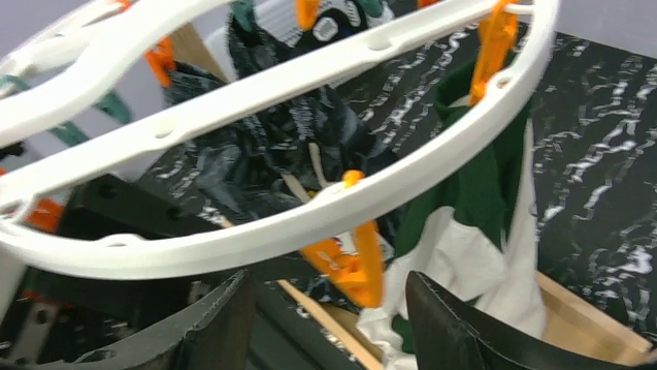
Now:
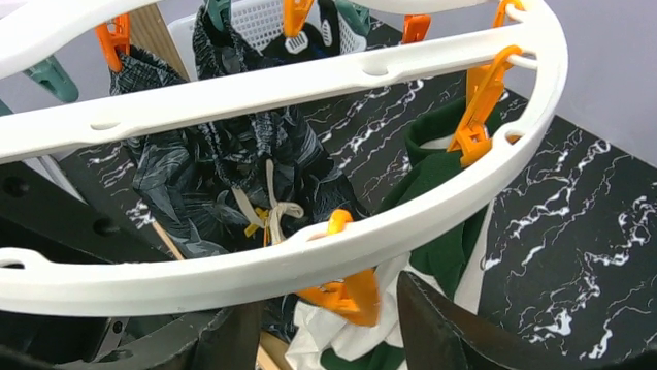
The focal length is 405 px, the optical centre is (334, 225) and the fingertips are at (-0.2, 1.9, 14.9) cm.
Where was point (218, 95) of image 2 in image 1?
[252, 90]
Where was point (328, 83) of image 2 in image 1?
[341, 64]
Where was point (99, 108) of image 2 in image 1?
[158, 120]
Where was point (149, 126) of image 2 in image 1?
[199, 128]
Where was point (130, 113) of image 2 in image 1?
[182, 119]
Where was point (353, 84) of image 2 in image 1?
[361, 61]
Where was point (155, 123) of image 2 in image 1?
[203, 125]
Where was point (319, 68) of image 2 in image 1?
[334, 51]
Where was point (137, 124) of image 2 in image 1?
[190, 128]
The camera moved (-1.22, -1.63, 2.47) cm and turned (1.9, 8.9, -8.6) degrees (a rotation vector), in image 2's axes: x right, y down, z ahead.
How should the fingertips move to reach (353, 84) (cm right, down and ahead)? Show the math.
Same point in image 1: (361, 61)
Lens distortion: small
Corrected for the turn = (361, 61) rotated by (-1.9, -8.9, 8.6) degrees = (321, 78)
Disparity in x = 321 - 353 = -32 px
Pixels from centre = 321 - 334 = -13 px
Depth = (focal length * move right - pixels from centre * move ahead) / disparity = (405 * (-1.22) - (-13) * 2.47) / (-32) = (-494.1 - (-32.11)) / (-32) = -461.99 / (-32) = 14.4 cm
Right of the camera = (x - centre x) * depth / focal length = (353 - 334) * 14.4 / 405 = 0.7 cm
Down from the camera = (y - centre y) * depth / focal length = (84 - 225) * 14.4 / 405 = -5.0 cm
From the fingertips = (right, down, depth) - fingertips = (0.7, -5.0, 14.4) - (-0.2, 1.9, 14.9) = (0.9, -6.9, -0.5) cm
If I closed now, would that point be between the fingertips? no
